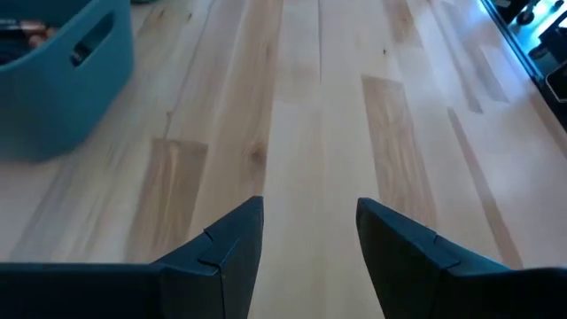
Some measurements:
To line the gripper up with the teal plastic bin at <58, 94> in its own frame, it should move 13.2 cm to the left and 3.8 cm up.
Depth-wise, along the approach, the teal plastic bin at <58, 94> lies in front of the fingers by 5.7 cm.
